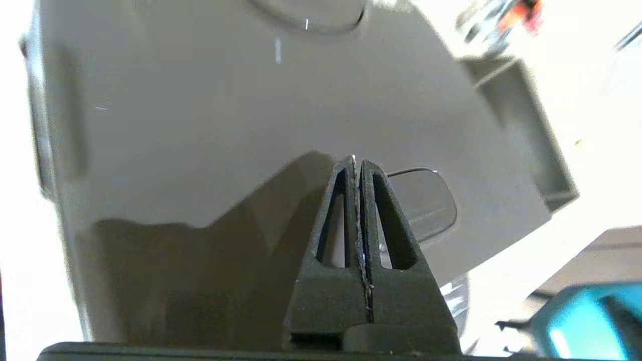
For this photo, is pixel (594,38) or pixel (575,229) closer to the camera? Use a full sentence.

Of pixel (594,38) and pixel (575,229), the one in front from the camera's view is pixel (575,229).

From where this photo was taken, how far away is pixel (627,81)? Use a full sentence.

Looking through the camera, pixel (627,81) is about 813 mm away.

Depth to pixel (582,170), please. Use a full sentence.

Looking through the camera, pixel (582,170) is about 812 mm away.

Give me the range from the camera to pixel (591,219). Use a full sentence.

The depth of pixel (591,219) is 761 mm.

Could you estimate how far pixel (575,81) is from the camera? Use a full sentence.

From the viewpoint of this photo, pixel (575,81) is 898 mm away.

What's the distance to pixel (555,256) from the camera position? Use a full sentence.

The range from the camera to pixel (555,256) is 660 mm.

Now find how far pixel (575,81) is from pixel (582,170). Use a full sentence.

Measured in 3D, the distance from pixel (582,170) to pixel (575,81) is 270 mm.

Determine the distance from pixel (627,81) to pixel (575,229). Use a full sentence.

Between pixel (627,81) and pixel (575,229), the distance is 419 mm.

